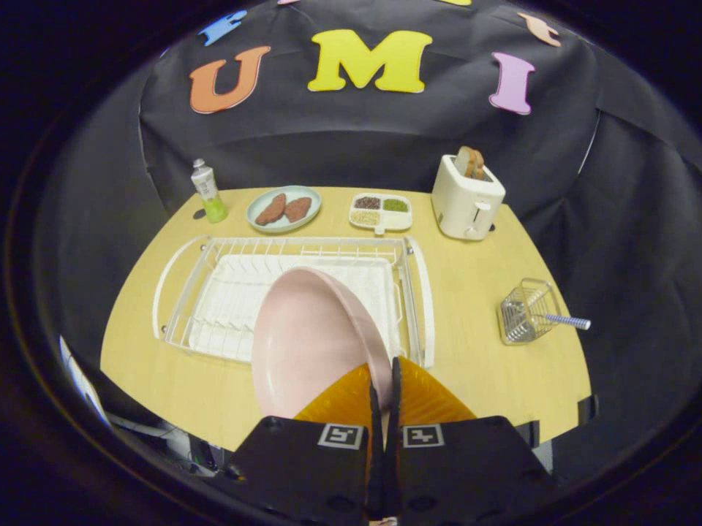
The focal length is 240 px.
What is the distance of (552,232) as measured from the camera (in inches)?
30.64

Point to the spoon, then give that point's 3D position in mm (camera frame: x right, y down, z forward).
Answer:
[567,321], at (309, 97, 221)

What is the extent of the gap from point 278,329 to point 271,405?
9.7cm

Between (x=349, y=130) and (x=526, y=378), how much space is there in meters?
0.846

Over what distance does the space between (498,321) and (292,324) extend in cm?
35.9

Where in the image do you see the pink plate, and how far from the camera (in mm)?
(306, 343), 214 mm

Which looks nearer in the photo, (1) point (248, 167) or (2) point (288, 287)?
(2) point (288, 287)

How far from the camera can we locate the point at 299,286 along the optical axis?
0.224 metres

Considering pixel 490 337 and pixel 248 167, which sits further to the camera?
pixel 248 167

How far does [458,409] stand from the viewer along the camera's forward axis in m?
0.074

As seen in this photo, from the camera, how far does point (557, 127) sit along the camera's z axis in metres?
0.445

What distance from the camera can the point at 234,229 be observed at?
0.587 m

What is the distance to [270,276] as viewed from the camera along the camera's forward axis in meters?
0.452

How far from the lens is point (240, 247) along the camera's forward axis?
50.9 centimetres

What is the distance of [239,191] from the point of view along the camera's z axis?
75.5cm

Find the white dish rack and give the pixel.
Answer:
(418, 292)

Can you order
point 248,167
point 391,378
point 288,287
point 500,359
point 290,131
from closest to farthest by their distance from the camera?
1. point 391,378
2. point 288,287
3. point 500,359
4. point 290,131
5. point 248,167

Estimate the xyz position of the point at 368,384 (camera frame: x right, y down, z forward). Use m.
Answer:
(0.007, 0.073, 0.108)

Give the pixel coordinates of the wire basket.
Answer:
(524, 310)

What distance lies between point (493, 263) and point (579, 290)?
63.0 centimetres

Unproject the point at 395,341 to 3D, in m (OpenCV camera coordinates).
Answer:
(0.066, 0.141, 0.344)
